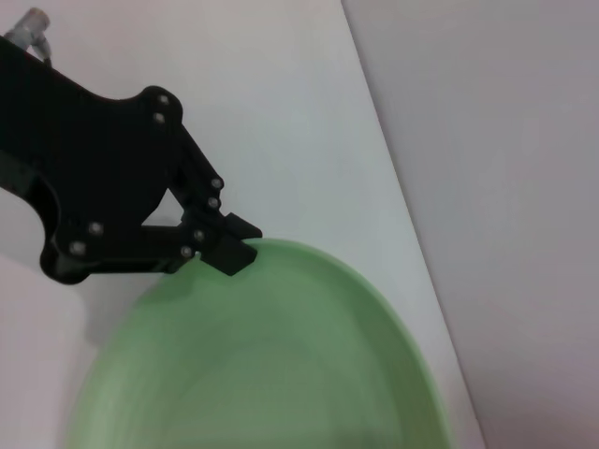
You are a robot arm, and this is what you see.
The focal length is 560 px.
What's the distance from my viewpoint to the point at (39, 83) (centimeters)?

About 19 centimeters.

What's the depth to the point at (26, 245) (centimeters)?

About 33 centimeters.

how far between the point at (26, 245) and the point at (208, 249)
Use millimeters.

About 163 millimeters.

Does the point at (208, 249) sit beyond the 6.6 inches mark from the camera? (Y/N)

Y.

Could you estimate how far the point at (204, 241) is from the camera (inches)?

About 9 inches.

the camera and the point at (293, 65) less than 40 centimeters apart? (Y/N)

N.

